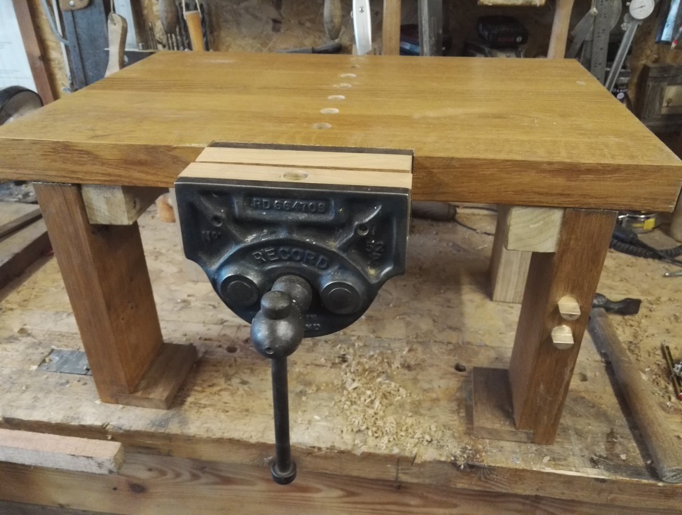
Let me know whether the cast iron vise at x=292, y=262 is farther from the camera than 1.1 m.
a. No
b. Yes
a
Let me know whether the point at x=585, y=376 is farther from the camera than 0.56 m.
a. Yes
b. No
a
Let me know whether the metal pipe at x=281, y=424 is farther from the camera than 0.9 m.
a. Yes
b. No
b
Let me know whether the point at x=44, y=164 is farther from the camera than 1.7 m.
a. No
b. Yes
a
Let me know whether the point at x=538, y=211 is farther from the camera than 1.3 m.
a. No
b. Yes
a
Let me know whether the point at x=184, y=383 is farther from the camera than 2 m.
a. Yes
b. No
b
